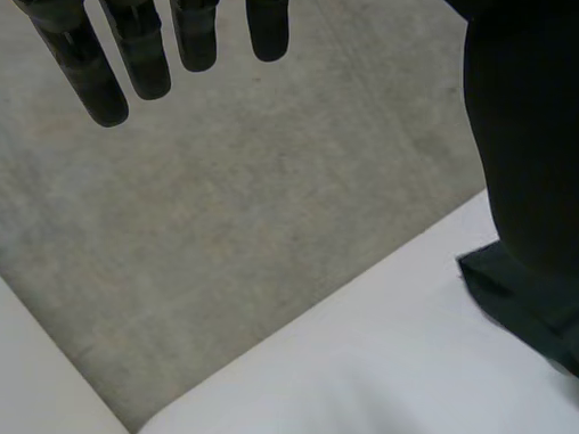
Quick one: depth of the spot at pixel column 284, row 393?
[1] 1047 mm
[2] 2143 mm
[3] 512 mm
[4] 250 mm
[3] 512 mm
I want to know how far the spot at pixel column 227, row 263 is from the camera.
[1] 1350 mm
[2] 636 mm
[2] 636 mm
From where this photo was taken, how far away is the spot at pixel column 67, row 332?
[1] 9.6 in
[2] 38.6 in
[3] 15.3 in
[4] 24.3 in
[4] 24.3 in
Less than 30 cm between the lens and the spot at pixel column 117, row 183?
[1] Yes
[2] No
[2] No
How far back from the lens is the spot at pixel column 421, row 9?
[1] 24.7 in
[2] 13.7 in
[1] 24.7 in
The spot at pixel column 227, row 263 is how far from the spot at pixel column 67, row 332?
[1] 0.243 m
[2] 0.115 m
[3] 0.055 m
[1] 0.243 m
